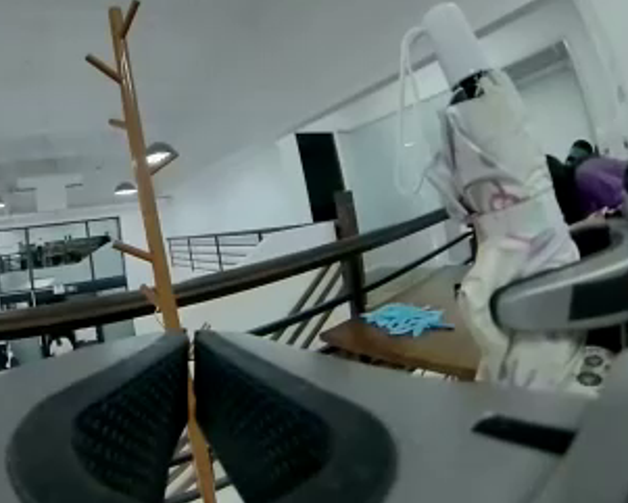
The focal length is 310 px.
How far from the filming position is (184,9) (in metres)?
2.57

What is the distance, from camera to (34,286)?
16.218ft

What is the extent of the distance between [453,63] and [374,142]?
5.41 meters

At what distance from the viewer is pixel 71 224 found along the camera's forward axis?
5565 mm

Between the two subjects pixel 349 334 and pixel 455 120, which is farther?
pixel 349 334

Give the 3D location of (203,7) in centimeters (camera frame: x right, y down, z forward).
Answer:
(-102.3, -268.1, 266.7)

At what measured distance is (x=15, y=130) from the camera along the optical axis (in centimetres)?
309.3

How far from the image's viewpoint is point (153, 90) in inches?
147.41

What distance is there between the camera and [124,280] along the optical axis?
634.4cm

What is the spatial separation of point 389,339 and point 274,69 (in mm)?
3638

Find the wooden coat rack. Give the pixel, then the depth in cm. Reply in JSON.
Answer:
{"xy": [142, 168], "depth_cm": 53.6}

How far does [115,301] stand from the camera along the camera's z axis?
2.571 ft

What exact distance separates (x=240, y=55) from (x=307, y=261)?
3852 mm

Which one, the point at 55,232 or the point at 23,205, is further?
the point at 55,232

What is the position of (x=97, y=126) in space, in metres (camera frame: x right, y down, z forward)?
(-3.494, -2.022, 4.051)

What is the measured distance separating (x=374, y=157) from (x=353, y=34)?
2.54 meters

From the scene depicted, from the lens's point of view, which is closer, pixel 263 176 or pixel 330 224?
pixel 330 224

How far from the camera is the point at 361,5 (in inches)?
107.99
